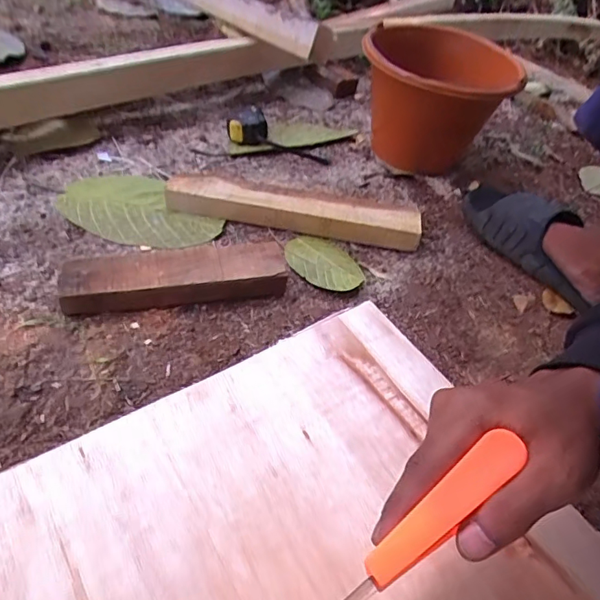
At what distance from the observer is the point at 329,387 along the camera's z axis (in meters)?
0.452

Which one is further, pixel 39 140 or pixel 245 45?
pixel 245 45

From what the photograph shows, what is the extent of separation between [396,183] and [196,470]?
1.940ft

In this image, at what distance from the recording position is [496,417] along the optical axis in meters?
0.258

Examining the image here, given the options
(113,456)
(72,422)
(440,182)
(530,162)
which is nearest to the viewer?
(113,456)

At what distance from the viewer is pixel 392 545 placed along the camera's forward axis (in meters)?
0.236

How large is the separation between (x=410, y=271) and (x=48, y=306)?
1.488 feet

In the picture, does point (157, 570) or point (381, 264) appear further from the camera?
point (381, 264)

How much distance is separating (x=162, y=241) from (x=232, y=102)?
1.636ft

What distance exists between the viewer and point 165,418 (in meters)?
0.410

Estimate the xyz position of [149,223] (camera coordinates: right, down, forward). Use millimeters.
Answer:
(-205, -105, 663)

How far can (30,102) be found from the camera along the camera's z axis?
2.335 ft

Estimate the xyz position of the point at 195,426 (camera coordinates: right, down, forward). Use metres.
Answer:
(-0.088, 0.106, 0.408)

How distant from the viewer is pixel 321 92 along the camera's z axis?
1002 mm

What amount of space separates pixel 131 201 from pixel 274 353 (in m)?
0.353

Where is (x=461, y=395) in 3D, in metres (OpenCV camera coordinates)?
(0.090, 0.053, 0.272)

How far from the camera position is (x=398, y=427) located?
432mm

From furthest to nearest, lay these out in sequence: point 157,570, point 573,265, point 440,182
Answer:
1. point 440,182
2. point 573,265
3. point 157,570

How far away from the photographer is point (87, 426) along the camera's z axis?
0.459 m

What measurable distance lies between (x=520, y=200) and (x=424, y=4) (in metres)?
0.869

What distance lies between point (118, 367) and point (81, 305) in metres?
0.087

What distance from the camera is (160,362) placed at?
52.2cm

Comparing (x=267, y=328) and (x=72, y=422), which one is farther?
(x=267, y=328)
